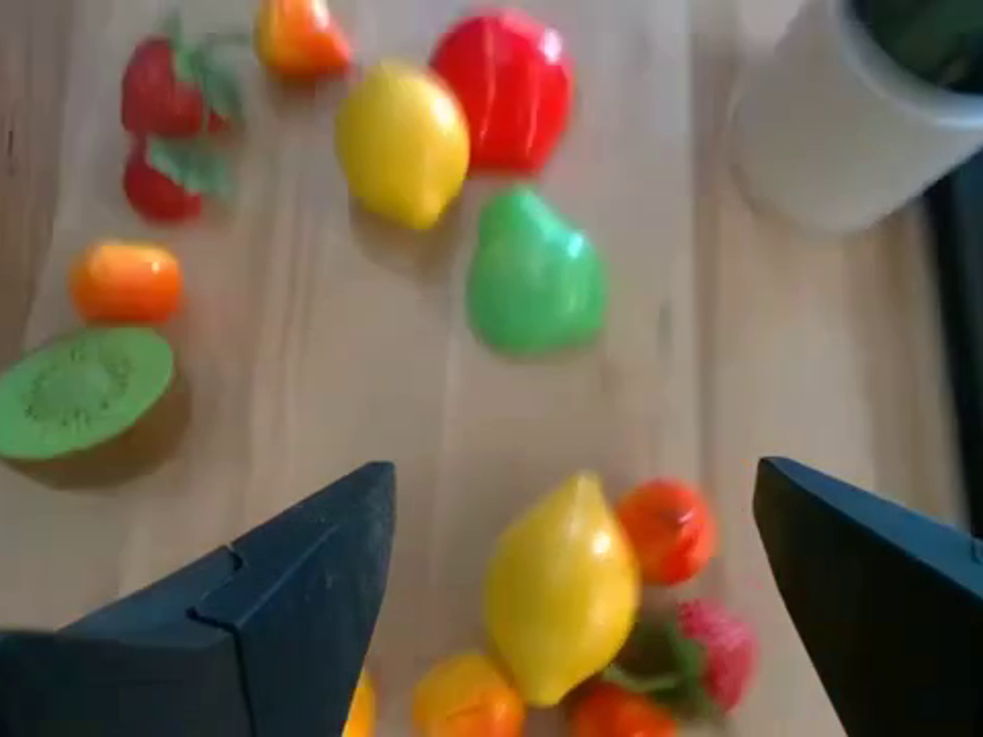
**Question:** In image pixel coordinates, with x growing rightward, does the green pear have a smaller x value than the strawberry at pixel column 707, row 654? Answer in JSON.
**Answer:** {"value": "yes"}

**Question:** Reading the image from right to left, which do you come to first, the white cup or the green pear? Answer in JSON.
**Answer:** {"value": "the white cup"}

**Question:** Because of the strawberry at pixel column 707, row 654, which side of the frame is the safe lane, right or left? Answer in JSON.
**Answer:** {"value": "left"}

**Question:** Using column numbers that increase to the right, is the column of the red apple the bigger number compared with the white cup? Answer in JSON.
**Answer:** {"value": "no"}

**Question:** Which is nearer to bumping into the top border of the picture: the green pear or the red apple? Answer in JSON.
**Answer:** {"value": "the red apple"}

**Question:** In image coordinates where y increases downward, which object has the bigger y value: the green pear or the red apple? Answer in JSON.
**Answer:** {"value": "the green pear"}

